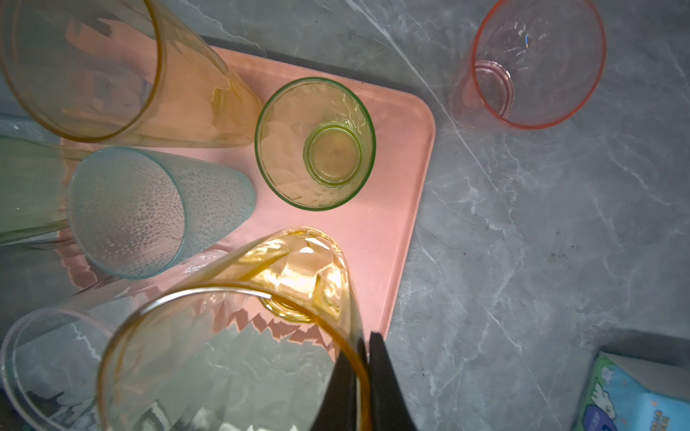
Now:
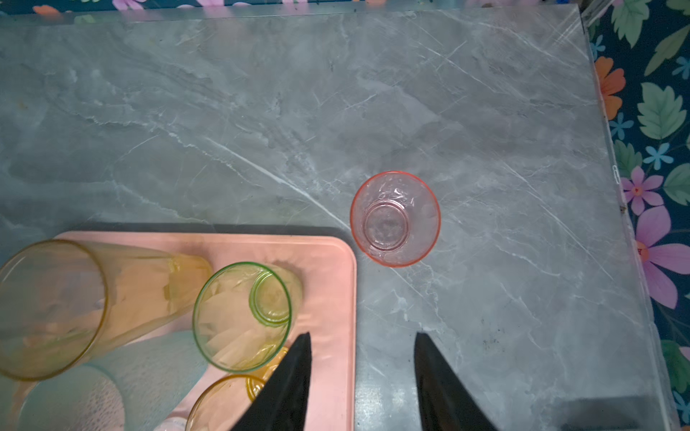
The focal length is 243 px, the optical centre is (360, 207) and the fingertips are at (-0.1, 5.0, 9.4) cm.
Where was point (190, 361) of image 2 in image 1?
[241, 195]
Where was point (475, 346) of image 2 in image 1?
[540, 256]
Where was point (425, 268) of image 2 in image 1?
[511, 161]
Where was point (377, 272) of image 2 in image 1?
[454, 153]
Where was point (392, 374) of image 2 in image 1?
[442, 261]
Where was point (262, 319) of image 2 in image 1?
[314, 176]
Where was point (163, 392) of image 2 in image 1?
[219, 211]
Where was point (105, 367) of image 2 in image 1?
[160, 161]
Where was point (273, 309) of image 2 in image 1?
[328, 169]
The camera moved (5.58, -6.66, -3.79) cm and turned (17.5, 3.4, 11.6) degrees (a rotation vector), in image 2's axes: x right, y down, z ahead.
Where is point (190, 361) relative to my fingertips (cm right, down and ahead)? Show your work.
Match in image 1: (241, 195)
Lens distortion: small, but non-square pixels can throw off triangulation
Estimated depth: about 24.7 cm
Right of the camera: about -17.4 cm
Down from the camera: about 14.7 cm
Offset = (right, down, depth) - fingertips = (-17.4, 14.7, 24.7) - (-0.1, 5.0, 9.4) = (-17.3, 9.7, 15.3) cm
Would the fingertips close on that exact spot? no
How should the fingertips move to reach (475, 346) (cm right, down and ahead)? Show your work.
Match in image 1: (540, 256)
Lens distortion: small
With the camera's turn undone = (540, 256) rotated by (-17.5, -3.4, -11.6) degrees = (547, 296)
Disparity in x = 547 - 475 = 72 px
Pixels from centre = 547 - 360 = 187 px
Depth = (focal length * move right - pixels from centre * move ahead) / disparity = (243 * 5.58 - 187 * (-3.79)) / 72 = (1355.94 - (-708.73)) / 72 = 2064.67 / 72 = 28.7 cm
Right of the camera: about 13.6 cm
Down from the camera: about 15.3 cm
Offset = (right, down, depth) - fingertips = (13.6, 15.3, 28.7) - (-0.1, 5.0, 9.4) = (13.7, 10.3, 19.3) cm
Would the fingertips close on that exact spot? no
